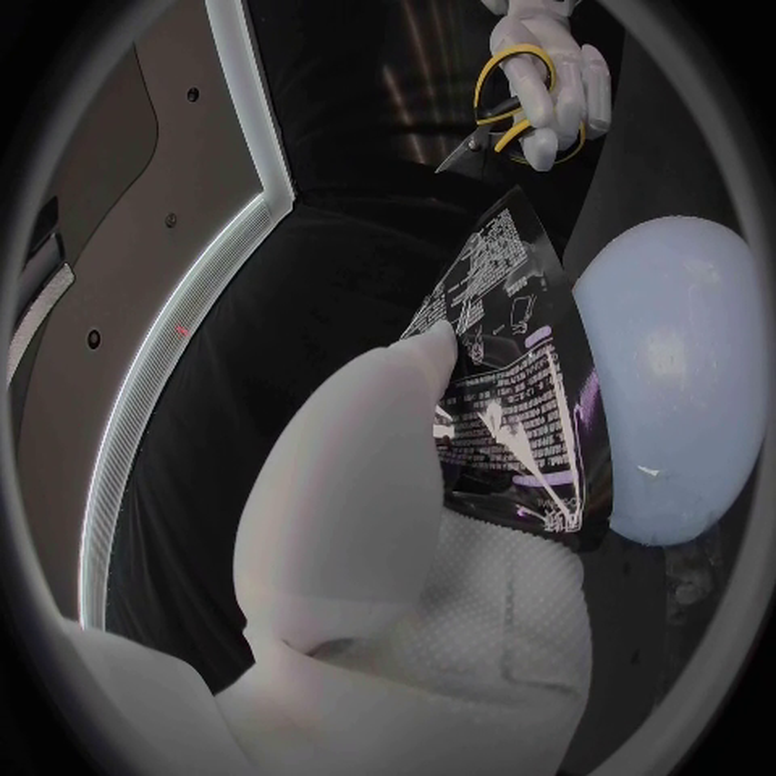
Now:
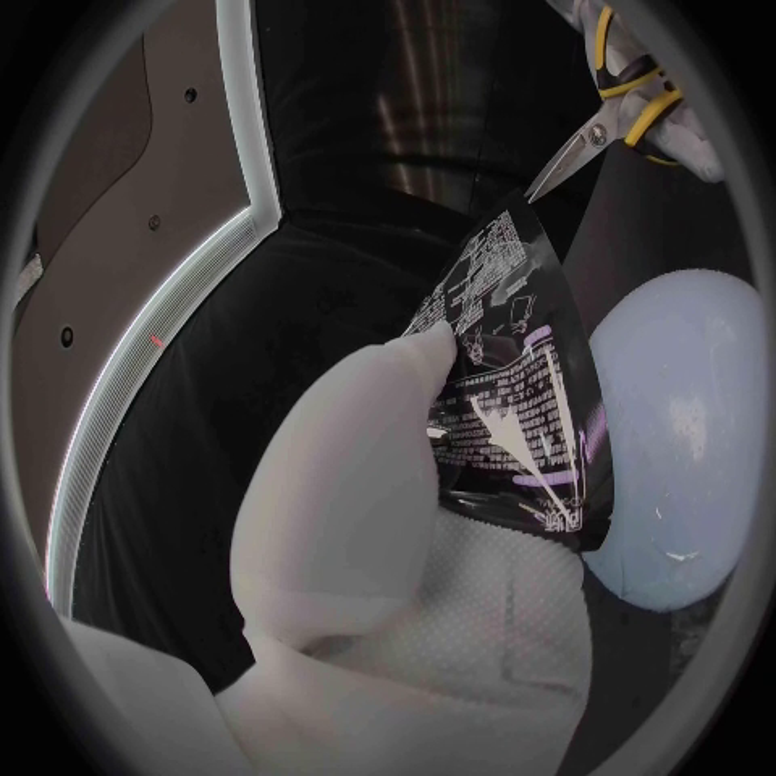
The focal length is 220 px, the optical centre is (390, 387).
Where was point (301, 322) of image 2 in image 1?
[322, 298]
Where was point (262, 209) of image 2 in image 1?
[275, 193]
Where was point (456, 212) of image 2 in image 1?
[471, 178]
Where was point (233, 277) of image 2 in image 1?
[252, 262]
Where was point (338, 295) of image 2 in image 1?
[357, 269]
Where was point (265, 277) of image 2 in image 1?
[284, 258]
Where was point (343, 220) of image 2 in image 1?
[357, 195]
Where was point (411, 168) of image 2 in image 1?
[423, 138]
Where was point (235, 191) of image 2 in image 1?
[247, 179]
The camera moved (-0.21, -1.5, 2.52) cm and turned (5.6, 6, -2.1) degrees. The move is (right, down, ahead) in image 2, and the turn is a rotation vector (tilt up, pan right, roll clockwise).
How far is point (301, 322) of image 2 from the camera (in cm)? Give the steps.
Match in image 1: (322, 298)
Lens distortion: too large to triangulate
Estimated depth ≈ 90.1 cm
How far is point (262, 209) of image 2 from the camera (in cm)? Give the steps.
Match in image 1: (275, 193)
Lens distortion: too large to triangulate
Estimated depth ≈ 110.8 cm
